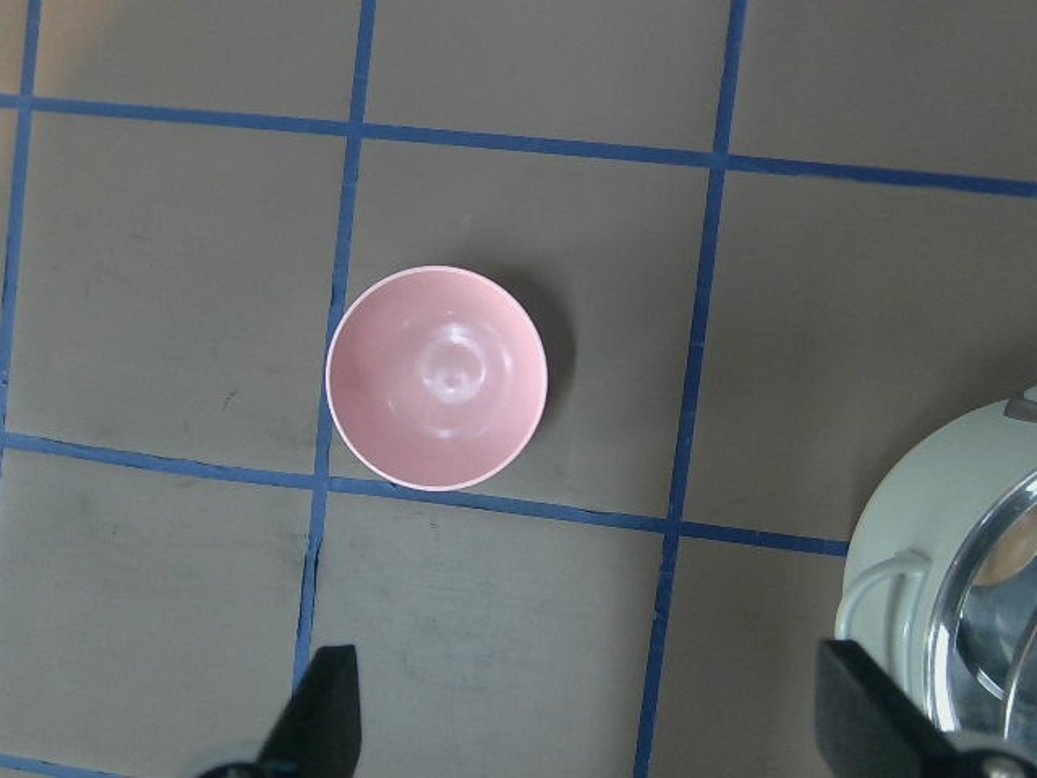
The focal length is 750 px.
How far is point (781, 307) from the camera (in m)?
0.477
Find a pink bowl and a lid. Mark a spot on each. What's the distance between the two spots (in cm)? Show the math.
Pink bowl: pixel (438, 365), depth ≈ 49.3 cm
Lid: pixel (981, 641), depth ≈ 43.6 cm
Gap in the image plane ≈ 36.2 cm
Depth gap = 49.3 - 43.6 = 5.7 cm
Distance = √(gap in the image plane² + depth gap²) = √(36.2² + 5.7²) = 36.6 cm
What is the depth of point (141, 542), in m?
0.528
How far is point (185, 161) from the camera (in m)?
0.510
